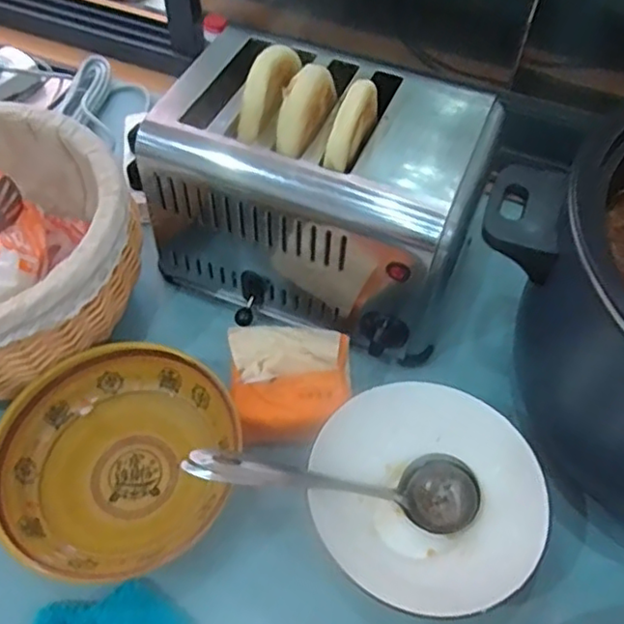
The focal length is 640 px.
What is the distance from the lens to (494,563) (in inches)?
20.77

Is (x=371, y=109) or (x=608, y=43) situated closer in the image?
(x=371, y=109)

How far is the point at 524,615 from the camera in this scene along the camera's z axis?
551 millimetres

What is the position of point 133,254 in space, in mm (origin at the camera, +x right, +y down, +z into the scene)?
(-181, -58, 649)

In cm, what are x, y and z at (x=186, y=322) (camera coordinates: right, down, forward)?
(-14.4, 1.2, 73.2)

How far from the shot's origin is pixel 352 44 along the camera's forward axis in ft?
3.148

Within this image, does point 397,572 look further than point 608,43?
No

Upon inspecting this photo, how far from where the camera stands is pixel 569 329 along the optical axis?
0.544 m

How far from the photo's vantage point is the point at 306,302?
2.188ft

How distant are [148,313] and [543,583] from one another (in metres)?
0.495

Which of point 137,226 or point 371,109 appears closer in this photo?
point 371,109

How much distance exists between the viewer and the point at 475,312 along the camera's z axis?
0.745 m

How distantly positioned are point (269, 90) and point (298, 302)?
8.36 inches

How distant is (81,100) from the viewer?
905 mm

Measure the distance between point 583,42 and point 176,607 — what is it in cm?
101.8

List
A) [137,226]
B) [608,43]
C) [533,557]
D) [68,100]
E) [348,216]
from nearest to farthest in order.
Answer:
[533,557] → [348,216] → [137,226] → [68,100] → [608,43]

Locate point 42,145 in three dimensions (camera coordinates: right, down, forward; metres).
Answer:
(-0.302, -0.187, 0.714)

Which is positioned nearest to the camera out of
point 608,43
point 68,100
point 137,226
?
point 137,226

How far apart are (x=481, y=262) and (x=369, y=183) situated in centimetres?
28.0

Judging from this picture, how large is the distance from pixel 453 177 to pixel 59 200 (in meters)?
0.476

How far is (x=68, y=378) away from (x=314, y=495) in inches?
9.95

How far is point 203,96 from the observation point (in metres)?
0.615

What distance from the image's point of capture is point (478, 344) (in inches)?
28.37
